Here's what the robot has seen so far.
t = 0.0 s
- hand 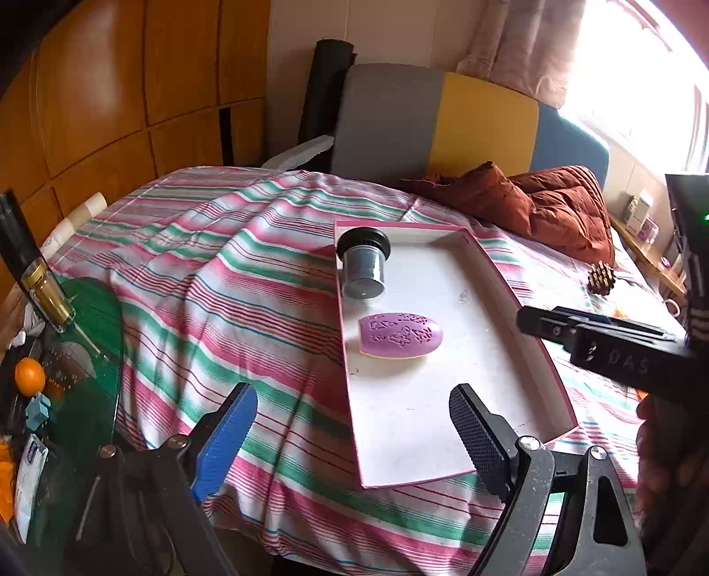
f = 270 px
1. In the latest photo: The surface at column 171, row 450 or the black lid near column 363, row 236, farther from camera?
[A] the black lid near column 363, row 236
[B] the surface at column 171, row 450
A
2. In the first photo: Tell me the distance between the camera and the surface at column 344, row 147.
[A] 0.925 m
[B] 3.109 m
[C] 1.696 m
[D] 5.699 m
A
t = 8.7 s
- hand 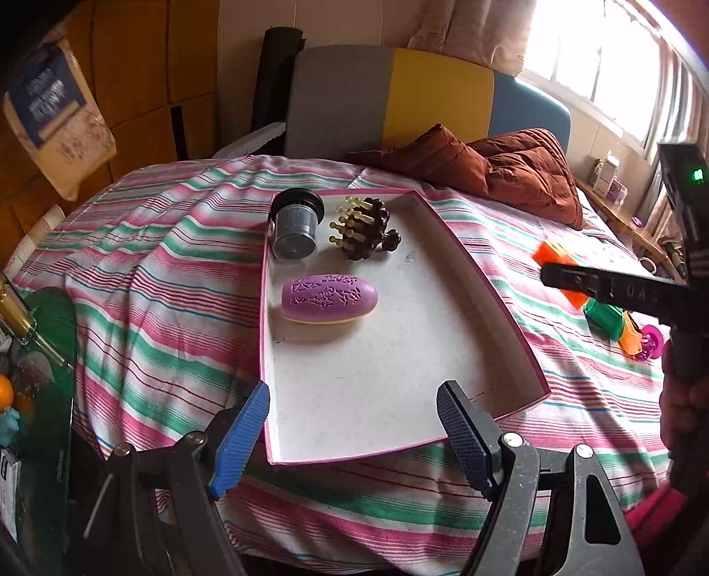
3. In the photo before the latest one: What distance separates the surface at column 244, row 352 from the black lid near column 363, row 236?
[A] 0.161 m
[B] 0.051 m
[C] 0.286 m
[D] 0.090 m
A
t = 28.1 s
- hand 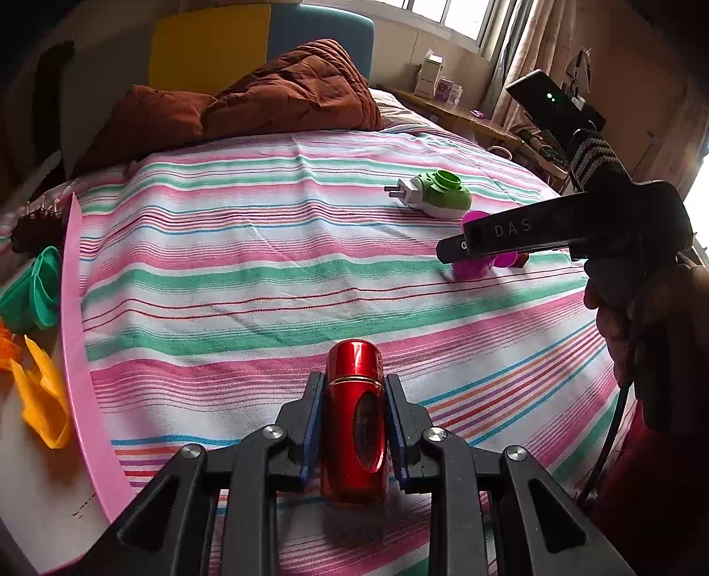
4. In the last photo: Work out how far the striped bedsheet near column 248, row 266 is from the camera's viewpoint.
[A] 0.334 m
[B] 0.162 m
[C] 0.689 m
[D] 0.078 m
B
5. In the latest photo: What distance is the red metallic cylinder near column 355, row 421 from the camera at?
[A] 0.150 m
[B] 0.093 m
B
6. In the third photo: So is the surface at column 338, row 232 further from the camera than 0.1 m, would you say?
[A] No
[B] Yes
B
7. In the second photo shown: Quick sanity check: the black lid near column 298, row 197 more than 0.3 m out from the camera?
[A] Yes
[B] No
B
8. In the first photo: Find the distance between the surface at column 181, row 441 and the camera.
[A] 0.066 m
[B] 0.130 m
A
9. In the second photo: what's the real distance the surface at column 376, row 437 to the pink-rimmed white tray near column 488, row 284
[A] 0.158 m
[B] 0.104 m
A
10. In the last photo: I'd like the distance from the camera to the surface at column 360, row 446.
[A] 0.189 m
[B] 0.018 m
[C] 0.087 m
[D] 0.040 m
C
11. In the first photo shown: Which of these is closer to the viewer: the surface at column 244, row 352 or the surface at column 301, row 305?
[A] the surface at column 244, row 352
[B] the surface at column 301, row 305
A
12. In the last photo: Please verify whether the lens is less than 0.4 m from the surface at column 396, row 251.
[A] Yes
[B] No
A
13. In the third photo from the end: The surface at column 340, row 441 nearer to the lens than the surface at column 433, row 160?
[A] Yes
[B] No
A
